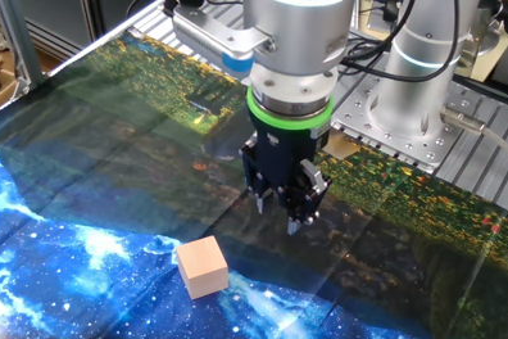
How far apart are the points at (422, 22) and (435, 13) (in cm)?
2.7
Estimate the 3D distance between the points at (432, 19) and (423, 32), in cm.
2.8
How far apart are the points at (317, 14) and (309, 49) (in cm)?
3.2
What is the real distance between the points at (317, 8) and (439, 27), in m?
0.534
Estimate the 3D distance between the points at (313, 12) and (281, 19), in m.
0.028
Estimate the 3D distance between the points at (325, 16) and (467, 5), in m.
0.533
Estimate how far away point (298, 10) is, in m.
0.486
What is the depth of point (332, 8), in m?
0.489
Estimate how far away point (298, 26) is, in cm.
49.1
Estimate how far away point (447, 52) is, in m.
0.998
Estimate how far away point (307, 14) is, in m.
0.489
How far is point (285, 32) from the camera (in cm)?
49.5
